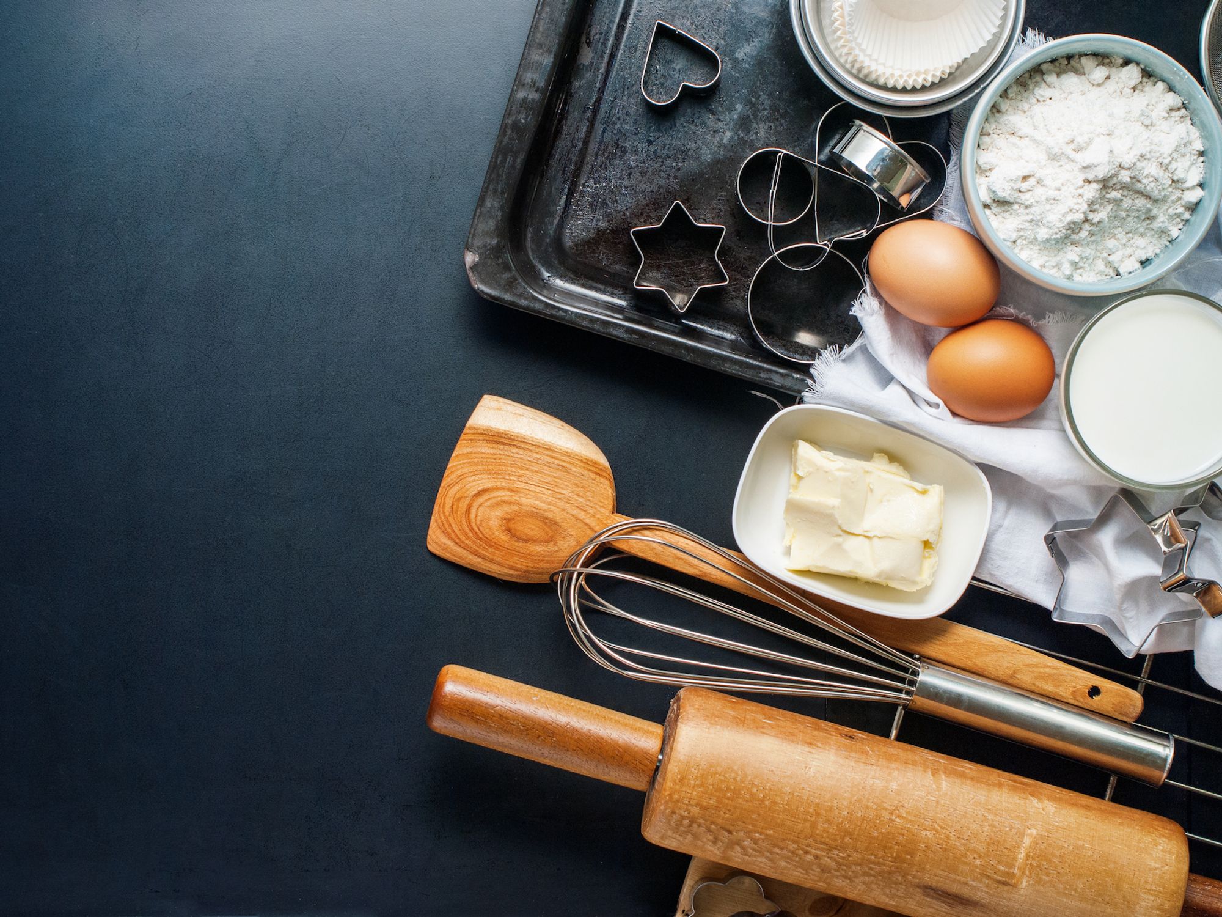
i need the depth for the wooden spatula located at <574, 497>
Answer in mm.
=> 441 millimeters.
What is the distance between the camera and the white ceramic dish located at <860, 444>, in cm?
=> 44 centimeters.
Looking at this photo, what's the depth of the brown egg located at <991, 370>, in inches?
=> 16 inches.
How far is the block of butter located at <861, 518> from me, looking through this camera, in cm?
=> 42 centimeters.
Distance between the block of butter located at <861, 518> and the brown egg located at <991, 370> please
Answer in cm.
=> 8 centimeters.
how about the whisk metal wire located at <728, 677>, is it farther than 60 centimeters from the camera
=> No.
